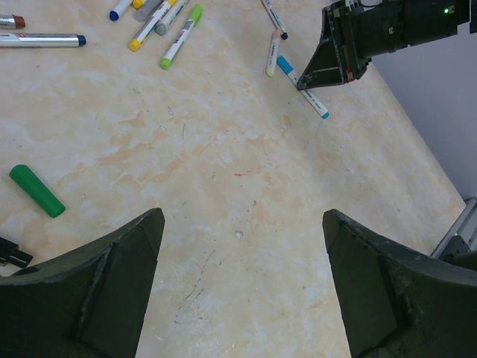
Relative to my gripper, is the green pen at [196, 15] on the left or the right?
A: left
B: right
A
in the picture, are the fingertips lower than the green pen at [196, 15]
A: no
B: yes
B
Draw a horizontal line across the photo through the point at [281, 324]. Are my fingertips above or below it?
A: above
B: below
A
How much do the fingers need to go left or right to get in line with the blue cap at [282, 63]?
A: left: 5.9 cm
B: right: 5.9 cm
B
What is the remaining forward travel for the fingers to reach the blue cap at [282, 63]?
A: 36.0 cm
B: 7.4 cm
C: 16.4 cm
A
